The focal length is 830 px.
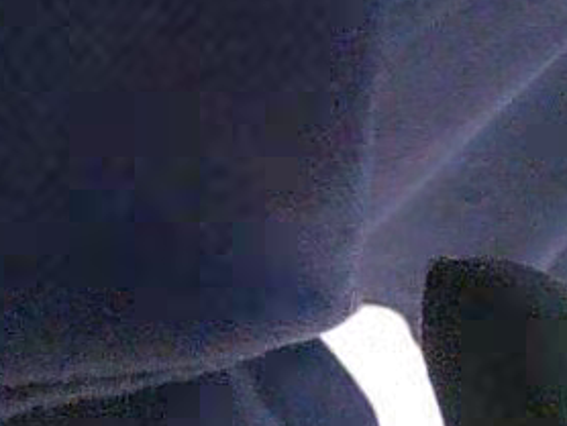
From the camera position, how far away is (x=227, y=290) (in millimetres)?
65

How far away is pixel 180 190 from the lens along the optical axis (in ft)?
0.196

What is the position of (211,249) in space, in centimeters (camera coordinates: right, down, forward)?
(-0.5, 0.3, 6.3)

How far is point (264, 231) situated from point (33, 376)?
0.020 metres

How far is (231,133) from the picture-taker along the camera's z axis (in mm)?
59

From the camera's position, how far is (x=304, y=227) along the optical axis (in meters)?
0.067

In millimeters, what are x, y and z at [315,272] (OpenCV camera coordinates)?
(3, 5, 71)

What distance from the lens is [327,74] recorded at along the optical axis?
60 mm

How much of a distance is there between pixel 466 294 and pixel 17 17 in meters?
0.056

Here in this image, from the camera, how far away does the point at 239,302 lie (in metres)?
0.066

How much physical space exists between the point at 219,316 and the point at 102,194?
0.015 meters

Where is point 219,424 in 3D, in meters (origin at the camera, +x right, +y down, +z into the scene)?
(-0.006, 0.019, 0.076)

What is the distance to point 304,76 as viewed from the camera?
0.196 feet

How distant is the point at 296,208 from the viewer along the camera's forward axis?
66 millimetres

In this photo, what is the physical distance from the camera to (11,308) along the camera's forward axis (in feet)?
0.183
